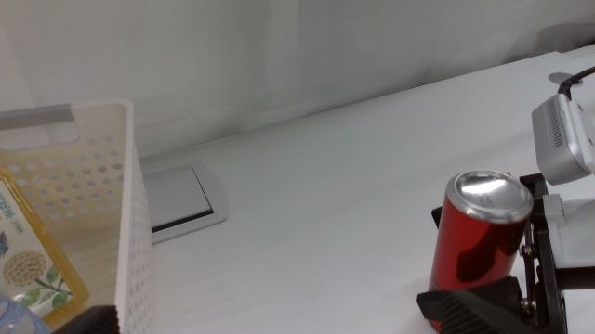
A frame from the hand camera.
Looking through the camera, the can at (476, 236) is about 276 millimetres away.
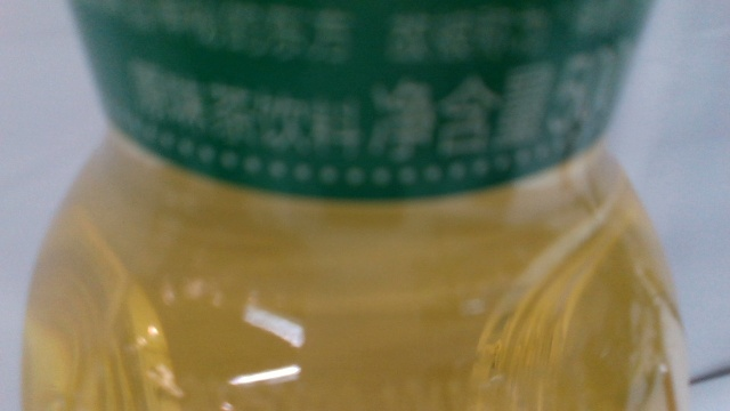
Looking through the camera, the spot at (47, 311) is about 270 millimetres away.
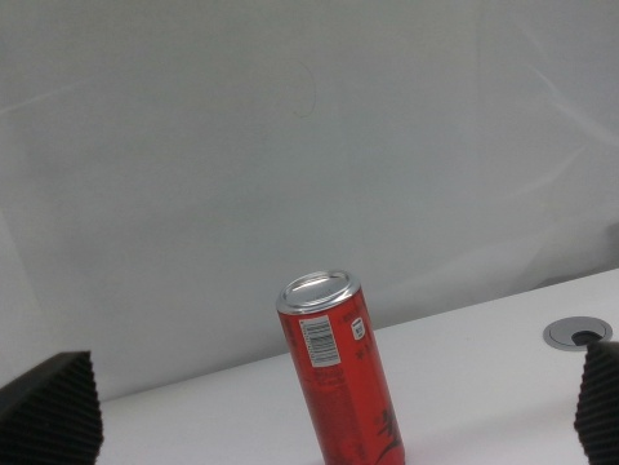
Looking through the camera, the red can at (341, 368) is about 344 millimetres away.
